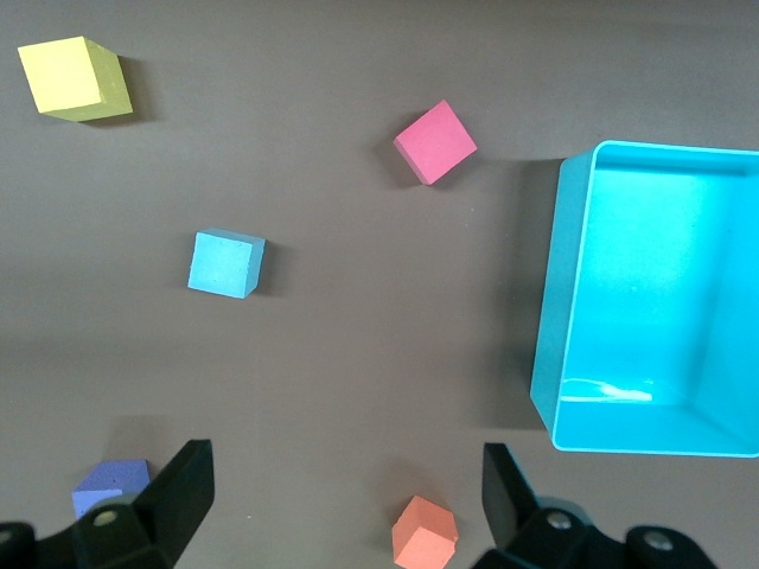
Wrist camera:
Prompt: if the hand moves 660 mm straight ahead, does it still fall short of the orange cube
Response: no

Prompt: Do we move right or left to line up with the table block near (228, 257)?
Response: Should be left.

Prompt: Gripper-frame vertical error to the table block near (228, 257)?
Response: Shift 53 mm up.

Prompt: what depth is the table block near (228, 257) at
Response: It's roughly 474 mm from the lens.

